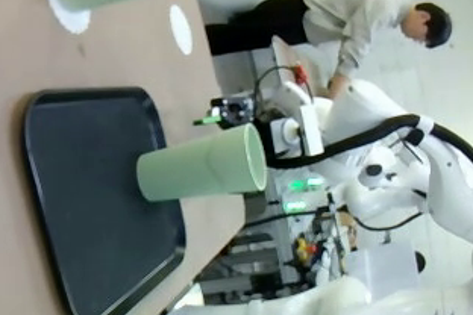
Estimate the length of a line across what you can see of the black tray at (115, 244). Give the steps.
True size ≈ 26.2 cm
Edges: (80, 89), (131, 307)
Apparent size = √((131 - 80)² + (307 - 89)²) = 224 px
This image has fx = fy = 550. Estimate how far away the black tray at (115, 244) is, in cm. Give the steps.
Distance = focal length × true size / apparent size = 550 × 26.2 / 224 = 64.3 cm
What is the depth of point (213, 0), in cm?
401.5
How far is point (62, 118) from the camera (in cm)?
58.0
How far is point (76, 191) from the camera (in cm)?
58.9
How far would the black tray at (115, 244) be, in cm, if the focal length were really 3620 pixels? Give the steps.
Distance = focal length × true size / apparent size = 3620 × 26.2 / 224 = 423.4 cm
